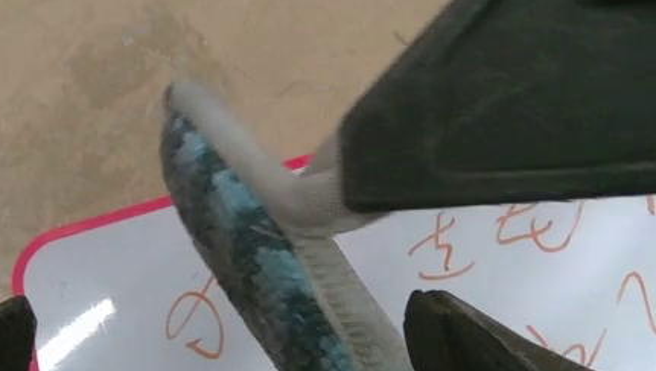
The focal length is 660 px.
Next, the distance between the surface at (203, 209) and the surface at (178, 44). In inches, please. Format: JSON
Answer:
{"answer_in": 10.9}
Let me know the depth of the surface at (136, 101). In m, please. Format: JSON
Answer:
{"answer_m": 0.349}
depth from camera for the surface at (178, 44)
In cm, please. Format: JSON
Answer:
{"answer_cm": 36.2}
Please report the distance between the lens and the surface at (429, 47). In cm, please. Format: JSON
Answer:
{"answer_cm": 8.1}
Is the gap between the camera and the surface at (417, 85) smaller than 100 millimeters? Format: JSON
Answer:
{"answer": true}
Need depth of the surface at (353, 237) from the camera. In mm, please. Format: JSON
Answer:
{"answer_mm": 331}
